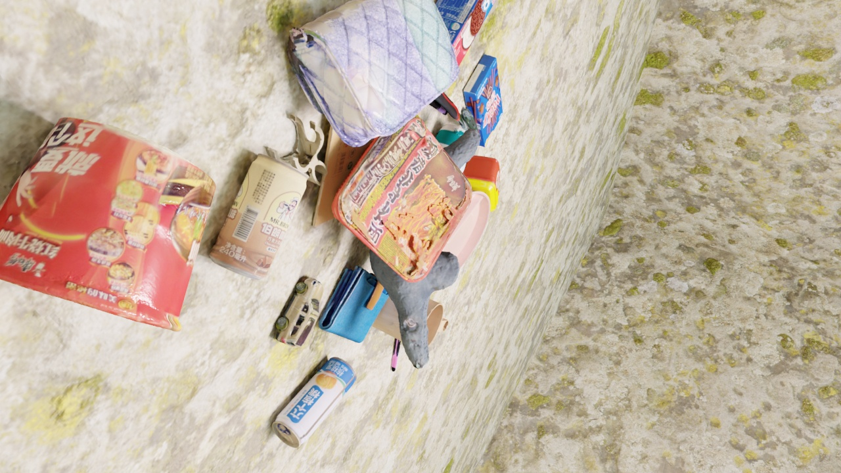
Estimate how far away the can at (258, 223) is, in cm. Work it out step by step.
Opposite edges: (286, 163), (235, 272)
Actual size: about 12.0 cm
Apparent size = sqrt((286 - 235)^2 + (272 - 163)^2) = 120 px
Focal length: about 600 px
Distance from the camera = focal length * actual size / apparent size = 600 * 12.0 / 120 = 60.0 cm
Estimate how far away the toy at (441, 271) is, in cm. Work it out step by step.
Opposite edges: (478, 129), (402, 342)
Actual size: about 32.6 cm
Apparent size = sqrt((478 - 402)^2 + (342 - 129)^2) = 226 px
Distance from the camera = focal length * actual size / apparent size = 600 * 32.6 / 226 = 86.5 cm
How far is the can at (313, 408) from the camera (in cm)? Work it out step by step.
Opposite edges: (347, 362), (281, 439)
Actual size: about 14.6 cm
Apparent size = sqrt((347 - 281)^2 + (439 - 362)^2) = 101 px
Distance from the camera = focal length * actual size / apparent size = 600 * 14.6 / 101 = 86.7 cm
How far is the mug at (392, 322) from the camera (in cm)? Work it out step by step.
Opposite edges: (378, 314), (447, 324)
Actual size: about 11.7 cm
Apparent size = sqrt((447 - 378)^2 + (324 - 314)^2) = 70 px
Distance from the camera = focal length * actual size / apparent size = 600 * 11.7 / 70 = 100.3 cm
